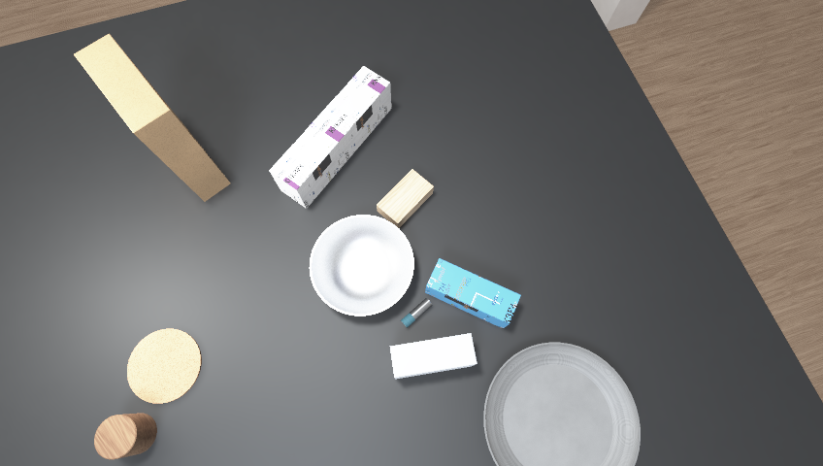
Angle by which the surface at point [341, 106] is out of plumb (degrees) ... 90 deg
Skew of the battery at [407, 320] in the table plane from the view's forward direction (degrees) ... 46 deg
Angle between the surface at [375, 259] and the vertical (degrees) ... 89 deg
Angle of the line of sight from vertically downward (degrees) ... 19 deg
